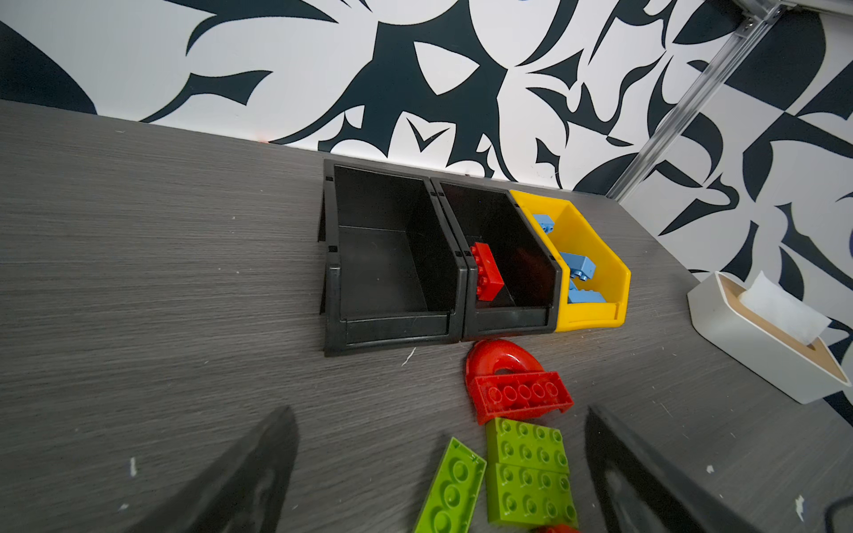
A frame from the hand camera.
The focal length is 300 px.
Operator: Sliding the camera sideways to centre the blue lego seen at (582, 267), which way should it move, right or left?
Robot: right
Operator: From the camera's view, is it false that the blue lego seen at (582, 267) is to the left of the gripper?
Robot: yes
